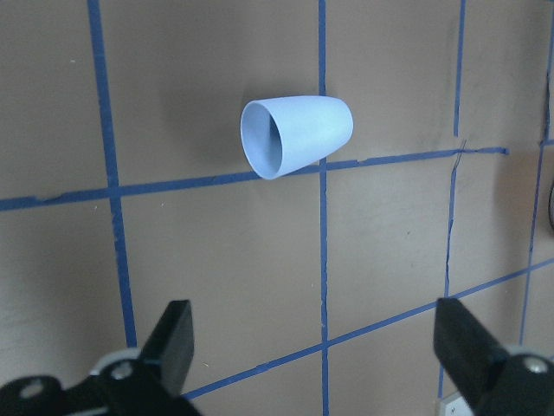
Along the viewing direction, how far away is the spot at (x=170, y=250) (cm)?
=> roughly 42.4 cm
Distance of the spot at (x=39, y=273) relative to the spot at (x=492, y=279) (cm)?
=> roughly 70.0 cm
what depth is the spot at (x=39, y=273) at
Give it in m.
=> roughly 0.367 m
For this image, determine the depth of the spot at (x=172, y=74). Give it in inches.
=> roughly 15.5 in
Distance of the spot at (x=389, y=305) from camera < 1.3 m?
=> yes
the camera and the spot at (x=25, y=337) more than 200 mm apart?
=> yes
